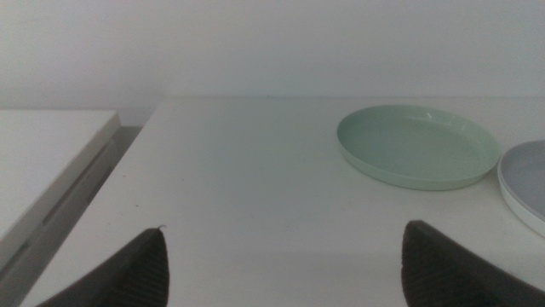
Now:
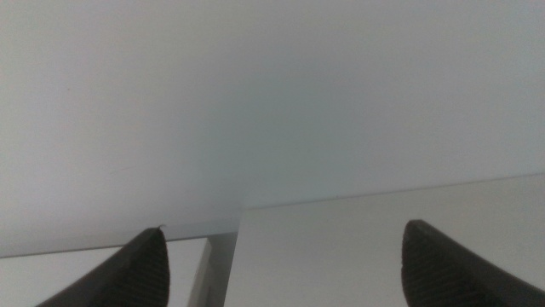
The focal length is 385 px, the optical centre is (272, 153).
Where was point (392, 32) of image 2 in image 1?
out of view
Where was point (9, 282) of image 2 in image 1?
out of view
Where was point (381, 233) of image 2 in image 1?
[300, 120]
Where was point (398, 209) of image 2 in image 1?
[320, 107]
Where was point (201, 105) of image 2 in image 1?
out of view
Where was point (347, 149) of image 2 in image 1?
[280, 35]
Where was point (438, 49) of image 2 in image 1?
out of view
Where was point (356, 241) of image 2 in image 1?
[273, 124]
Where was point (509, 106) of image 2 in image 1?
[440, 12]
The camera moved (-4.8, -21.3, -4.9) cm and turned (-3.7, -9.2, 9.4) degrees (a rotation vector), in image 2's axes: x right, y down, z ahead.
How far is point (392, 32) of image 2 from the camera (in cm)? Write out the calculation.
Match in image 1: out of view, so can't triangulate
Depth by eye ≈ 51.6 cm
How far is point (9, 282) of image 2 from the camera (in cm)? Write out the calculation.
Match in image 1: out of view, so can't triangulate
Depth by eye ≈ 67.2 cm
